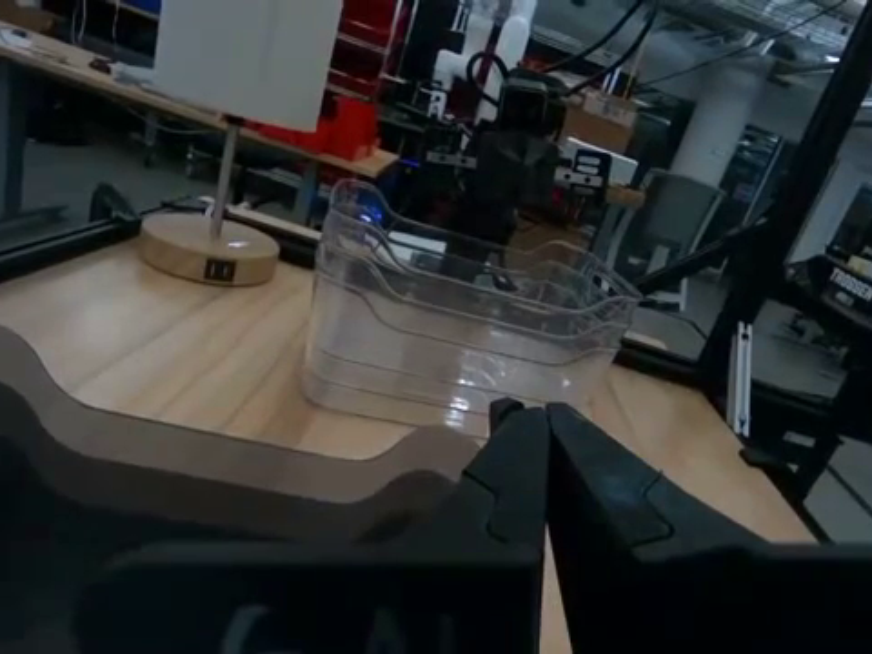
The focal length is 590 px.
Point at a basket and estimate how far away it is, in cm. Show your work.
Position in the image: (447, 333)
Edges: (316, 286), (604, 373)
Span in pixels = sqrt((604 - 316)^2 + (373 - 286)^2) = 301 px
Real span: about 23.4 cm
Depth = focal length * real span / span in pixels = 590 * 23.4 / 301 = 45.9 cm
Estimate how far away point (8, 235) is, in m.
2.233
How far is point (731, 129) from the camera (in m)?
4.654
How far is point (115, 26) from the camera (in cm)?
299.8
